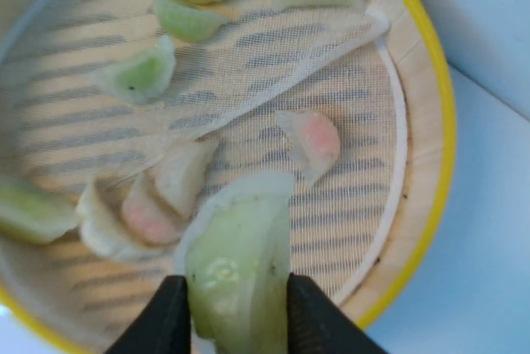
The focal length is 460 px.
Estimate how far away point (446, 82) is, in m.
0.220
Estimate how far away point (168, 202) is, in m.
0.253
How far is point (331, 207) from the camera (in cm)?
25.8
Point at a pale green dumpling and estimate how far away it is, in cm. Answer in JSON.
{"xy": [134, 79], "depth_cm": 24.9}
